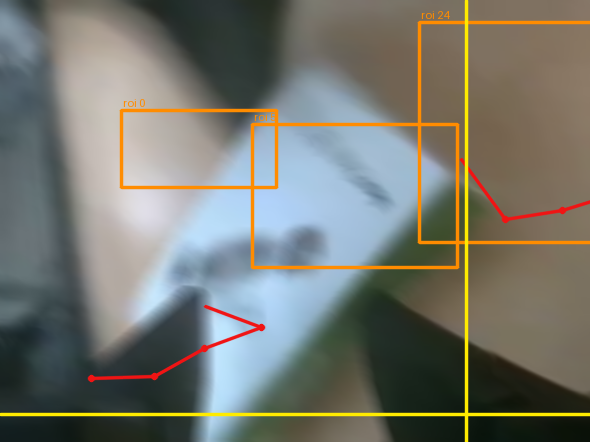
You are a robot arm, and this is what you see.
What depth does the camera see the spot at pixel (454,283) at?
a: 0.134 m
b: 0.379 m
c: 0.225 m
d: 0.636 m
a
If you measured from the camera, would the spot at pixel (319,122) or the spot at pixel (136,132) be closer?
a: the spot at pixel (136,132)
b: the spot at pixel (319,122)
b
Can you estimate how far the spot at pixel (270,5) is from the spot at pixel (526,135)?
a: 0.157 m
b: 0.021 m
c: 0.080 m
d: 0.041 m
c
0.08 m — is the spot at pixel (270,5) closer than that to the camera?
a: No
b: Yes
a
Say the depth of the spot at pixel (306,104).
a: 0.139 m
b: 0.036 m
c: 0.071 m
a
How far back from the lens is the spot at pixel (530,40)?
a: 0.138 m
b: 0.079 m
a
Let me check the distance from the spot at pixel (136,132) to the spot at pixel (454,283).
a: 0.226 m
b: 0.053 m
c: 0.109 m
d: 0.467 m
a
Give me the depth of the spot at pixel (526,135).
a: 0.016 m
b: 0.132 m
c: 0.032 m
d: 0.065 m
b
